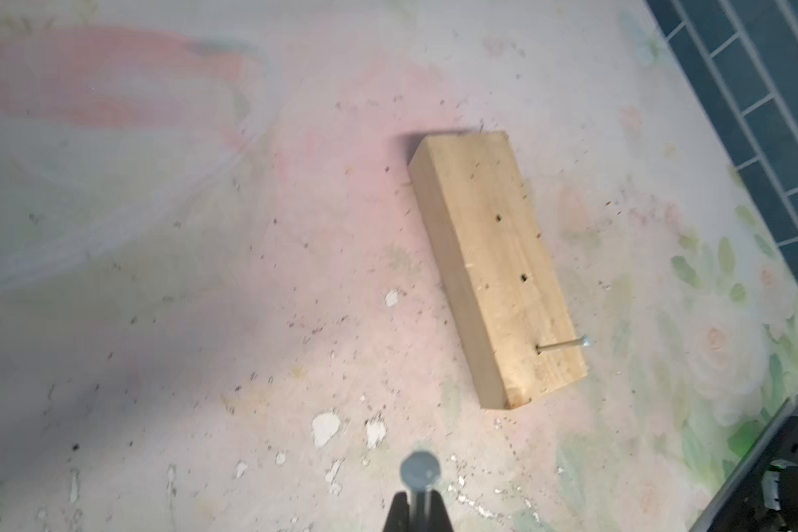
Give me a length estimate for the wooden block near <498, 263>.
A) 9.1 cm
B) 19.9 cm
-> B) 19.9 cm
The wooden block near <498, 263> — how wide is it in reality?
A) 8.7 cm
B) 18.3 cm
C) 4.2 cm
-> A) 8.7 cm
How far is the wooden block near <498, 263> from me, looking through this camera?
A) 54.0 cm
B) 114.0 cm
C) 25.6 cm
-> C) 25.6 cm
